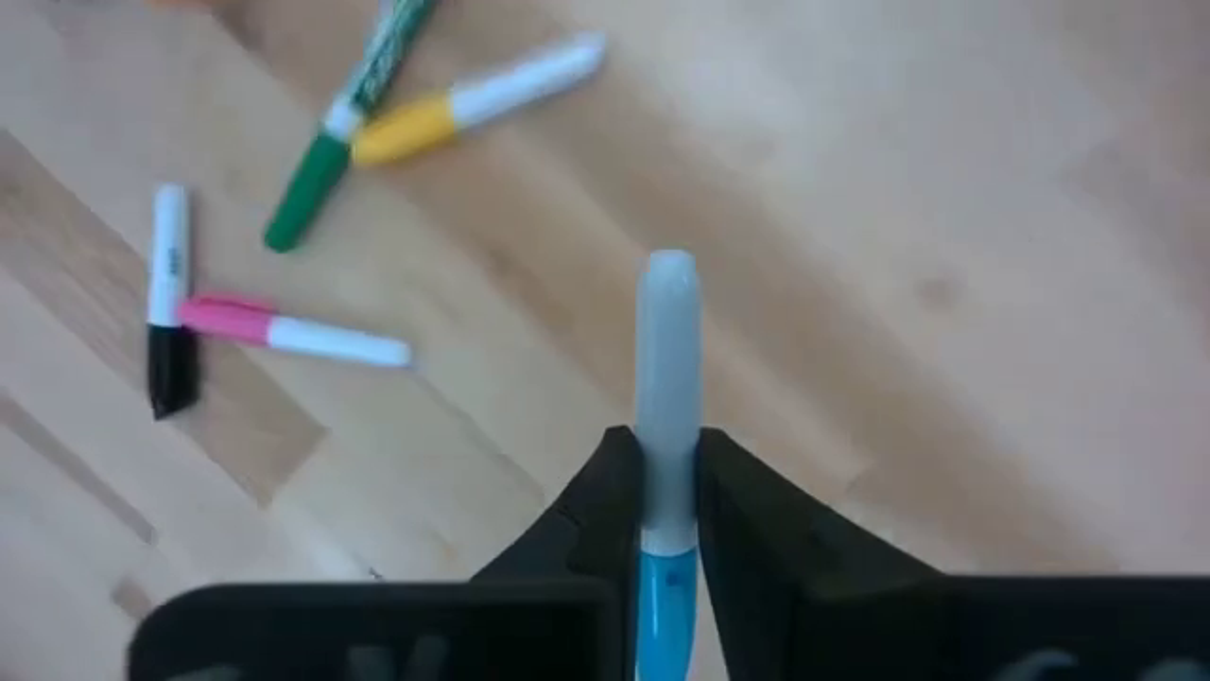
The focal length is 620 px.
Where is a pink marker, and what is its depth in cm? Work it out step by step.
Location: (233, 318)
Edges: (179, 306), (408, 357)
Size in the image = √((408 - 179)² + (357 - 306)²) = 235 px
Real size ≈ 8.8 cm
Depth = focal length × real size / size in the image = 620 × 8.8 / 235 = 23.2 cm
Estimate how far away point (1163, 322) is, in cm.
18.8
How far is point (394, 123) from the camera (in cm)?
20.0
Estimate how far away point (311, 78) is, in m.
0.21
